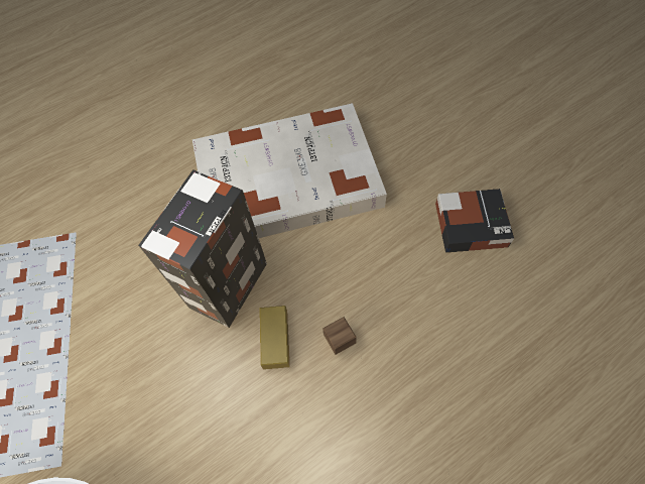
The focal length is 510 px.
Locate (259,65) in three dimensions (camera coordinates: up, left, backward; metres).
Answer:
(0.287, 0.102, -0.822)

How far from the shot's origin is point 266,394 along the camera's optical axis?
0.584 metres

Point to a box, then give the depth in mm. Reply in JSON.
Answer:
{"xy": [474, 221], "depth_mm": 646}

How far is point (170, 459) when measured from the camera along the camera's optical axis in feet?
1.827

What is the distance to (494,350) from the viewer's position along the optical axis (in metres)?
0.597

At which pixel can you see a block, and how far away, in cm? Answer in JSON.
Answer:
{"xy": [340, 335], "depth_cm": 58.3}

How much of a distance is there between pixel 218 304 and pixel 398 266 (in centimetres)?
23.5

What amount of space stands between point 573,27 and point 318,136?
1.581ft

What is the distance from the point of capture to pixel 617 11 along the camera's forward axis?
0.845 meters

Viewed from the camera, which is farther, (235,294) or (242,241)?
(235,294)

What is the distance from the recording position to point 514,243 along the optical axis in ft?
2.162

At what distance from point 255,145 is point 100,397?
37.4 centimetres

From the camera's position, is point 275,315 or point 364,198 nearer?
point 275,315

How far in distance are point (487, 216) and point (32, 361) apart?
590 mm

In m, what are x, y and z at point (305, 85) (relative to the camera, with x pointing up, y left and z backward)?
(0.247, 0.026, -0.798)

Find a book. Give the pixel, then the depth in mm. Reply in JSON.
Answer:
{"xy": [296, 168], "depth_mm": 685}

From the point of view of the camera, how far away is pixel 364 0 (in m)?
0.882

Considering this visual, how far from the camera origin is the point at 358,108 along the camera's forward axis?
2.534 ft

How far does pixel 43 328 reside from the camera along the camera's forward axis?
631 millimetres
